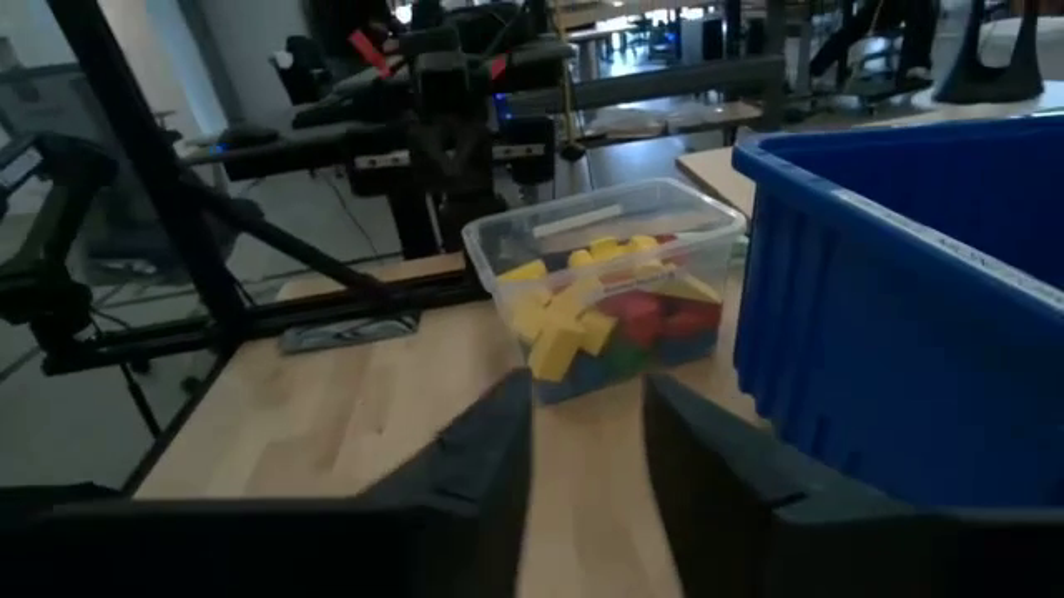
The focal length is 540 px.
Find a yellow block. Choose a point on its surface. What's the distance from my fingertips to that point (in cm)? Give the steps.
Where the fingertips would meet: at (588, 392), depth ≈ 10.9 cm
Yellow block: at (556, 346), depth ≈ 52.8 cm
Forward = object depth - fingertip depth = 52.8 - 10.9 = 41.9 cm
Right of the fingertips ≈ 0.9 cm
Down from the fingertips ≈ 2.6 cm
Distance = √(forward² + right² + down²) = √(41.9² + 0.9² + 2.6²) = 42.0 cm
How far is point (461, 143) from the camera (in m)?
0.478
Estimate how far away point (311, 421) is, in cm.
59.5
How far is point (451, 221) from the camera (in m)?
0.689
